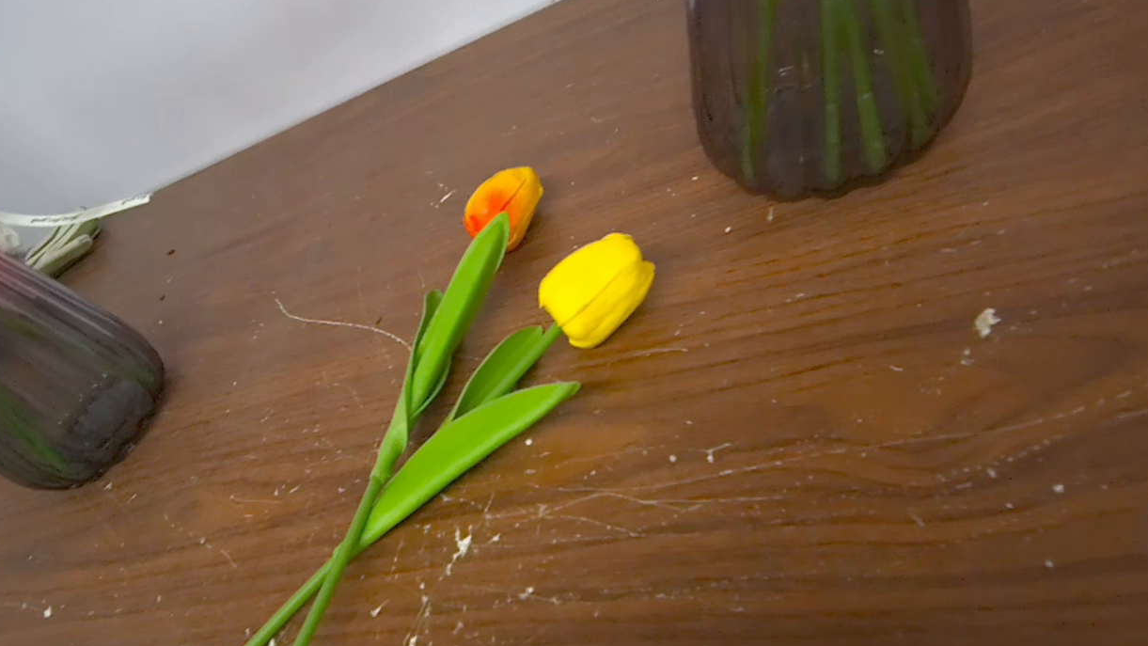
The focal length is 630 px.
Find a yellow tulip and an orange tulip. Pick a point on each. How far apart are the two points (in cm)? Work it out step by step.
Yellow tulip: pixel (596, 291), depth: about 24.7 cm
Orange tulip: pixel (501, 207), depth: about 32.3 cm
Offset across the image: about 5.7 cm
Depth offset = 32.3 - 24.7 = 7.6 cm
Distance = sqrt(offset across the image^2 + depth offset^2) = sqrt(5.7^2 + 7.6^2) = 9.5 cm
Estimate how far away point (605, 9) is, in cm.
45.3
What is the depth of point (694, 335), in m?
0.249
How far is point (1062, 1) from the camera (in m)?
0.267
